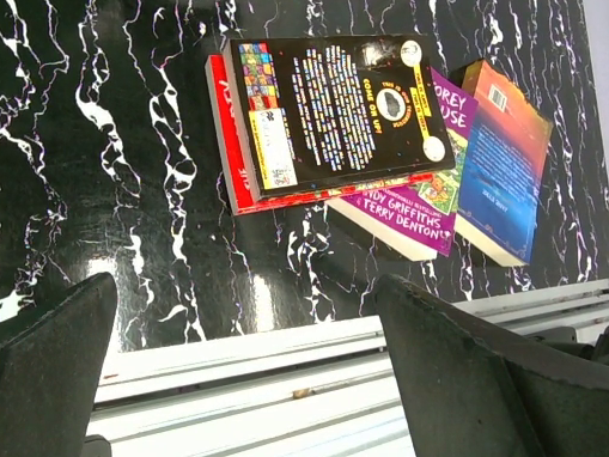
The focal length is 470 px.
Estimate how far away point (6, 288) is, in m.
0.301
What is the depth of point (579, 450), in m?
0.061
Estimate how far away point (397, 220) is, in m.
0.441
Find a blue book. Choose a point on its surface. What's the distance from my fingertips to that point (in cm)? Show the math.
Where the fingertips would meet: pixel (250, 287), depth ≈ 14.9 cm
Blue book: pixel (506, 156), depth ≈ 55.1 cm
Ahead = object depth − fingertip depth = 55.1 − 14.9 = 40.2 cm
Right of the fingertips ≈ 29.9 cm
Down from the fingertips ≈ -10.4 cm
Straight-line distance = √(ahead² + right² + down²) = √(40.2² + 29.9² + (-10.4)²) = 51.2 cm
